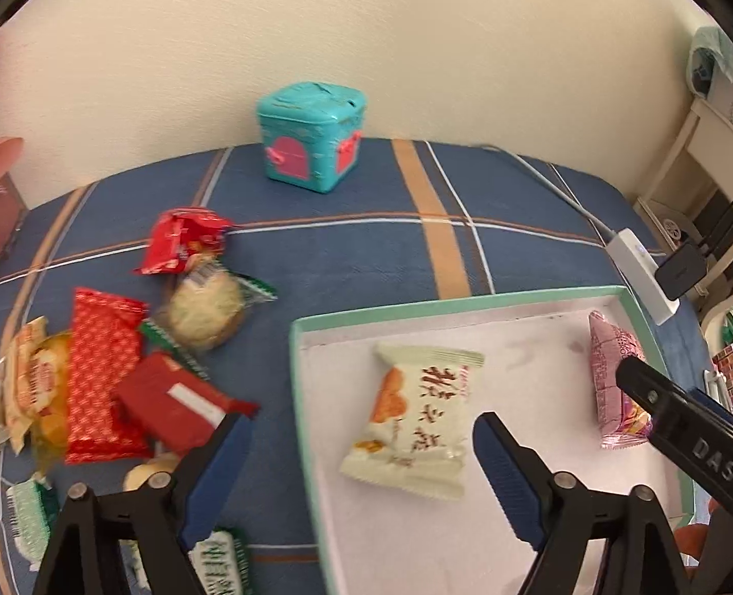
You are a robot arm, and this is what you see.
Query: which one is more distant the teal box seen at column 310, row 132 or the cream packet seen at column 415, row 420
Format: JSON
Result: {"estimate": "teal box"}
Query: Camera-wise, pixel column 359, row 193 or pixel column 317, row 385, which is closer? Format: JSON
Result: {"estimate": "pixel column 317, row 385"}
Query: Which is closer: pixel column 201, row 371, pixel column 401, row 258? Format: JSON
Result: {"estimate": "pixel column 201, row 371"}
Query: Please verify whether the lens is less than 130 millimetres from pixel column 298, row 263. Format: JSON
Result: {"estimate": false}
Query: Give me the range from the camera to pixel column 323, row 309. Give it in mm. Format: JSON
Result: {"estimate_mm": 209}
